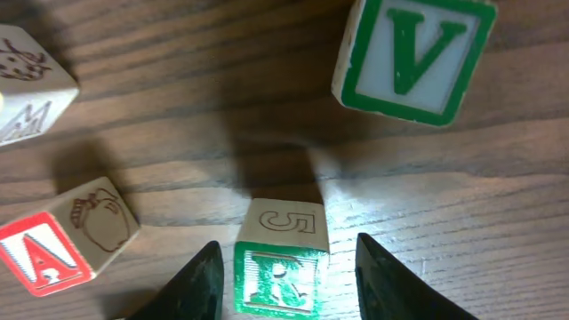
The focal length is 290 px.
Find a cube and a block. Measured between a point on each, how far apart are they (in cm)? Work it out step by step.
Cube: pixel (281, 244), depth ≈ 9.0 cm
Block: pixel (66, 240), depth ≈ 9.6 cm
Offset across the image ≈ 7.3 cm
Depth offset = 9.6 - 9.0 = 0.6 cm
Distance = √(offset across the image² + depth offset²) = √(7.3² + 0.6²) = 7.3 cm
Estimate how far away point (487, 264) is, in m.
0.118
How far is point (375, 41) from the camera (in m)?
0.068
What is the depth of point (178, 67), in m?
0.104
